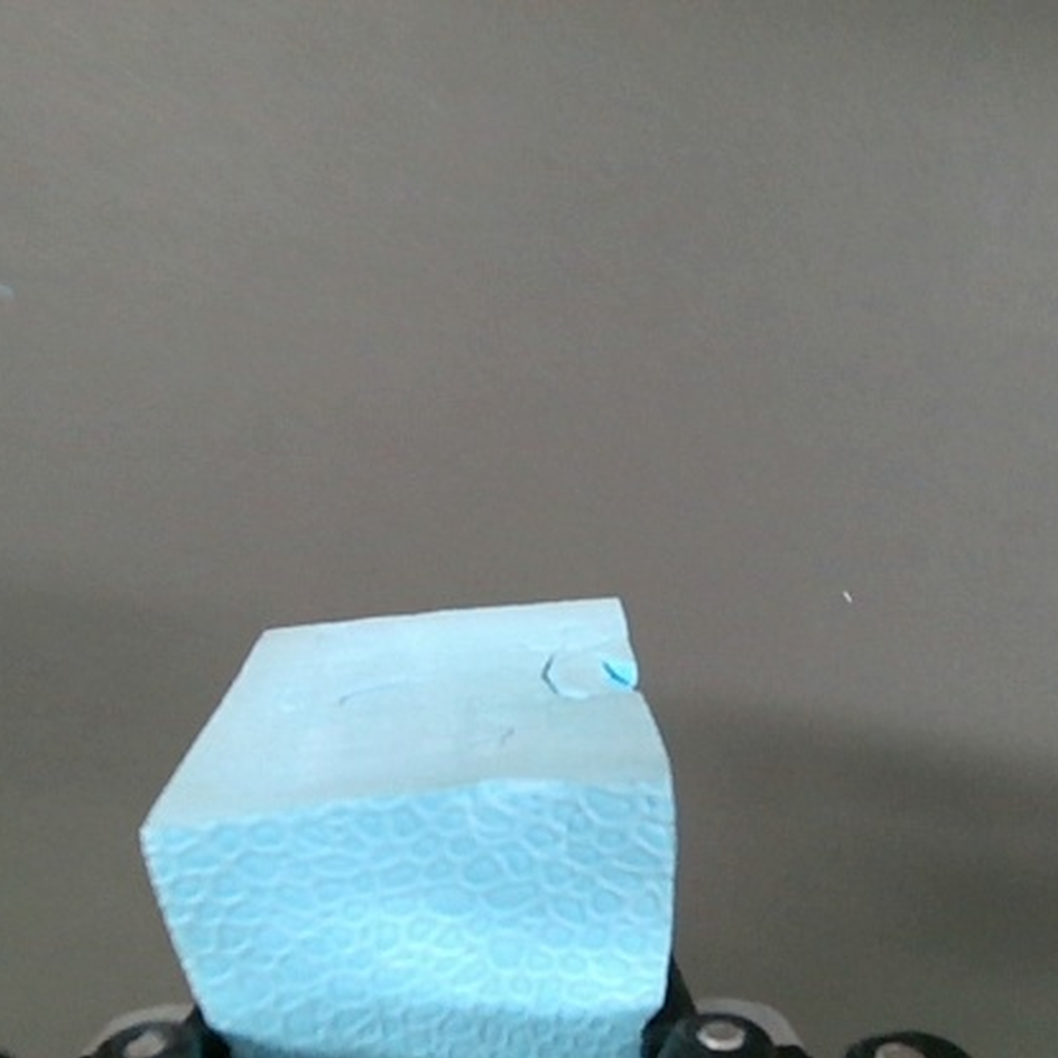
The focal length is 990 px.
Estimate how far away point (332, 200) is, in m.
0.426
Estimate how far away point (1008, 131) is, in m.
0.412
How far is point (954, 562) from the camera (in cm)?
45.5
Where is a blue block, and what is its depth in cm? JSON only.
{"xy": [411, 834], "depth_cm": 10.7}
